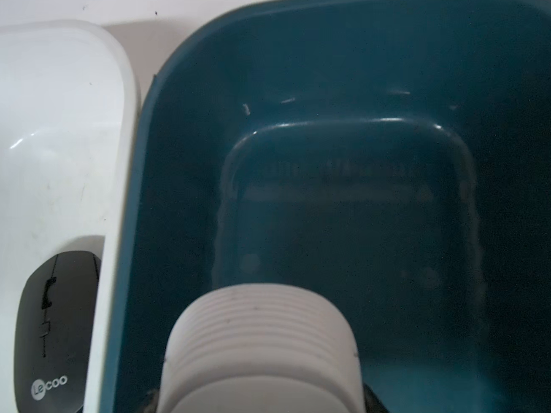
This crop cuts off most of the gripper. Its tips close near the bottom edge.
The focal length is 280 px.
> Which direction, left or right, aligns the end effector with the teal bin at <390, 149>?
right
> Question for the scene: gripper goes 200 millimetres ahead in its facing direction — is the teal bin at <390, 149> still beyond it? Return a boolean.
False
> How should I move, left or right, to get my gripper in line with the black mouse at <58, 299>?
left
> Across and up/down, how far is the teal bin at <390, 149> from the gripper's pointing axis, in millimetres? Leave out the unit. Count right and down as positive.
(68, -58)
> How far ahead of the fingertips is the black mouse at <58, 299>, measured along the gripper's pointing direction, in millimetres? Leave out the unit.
60
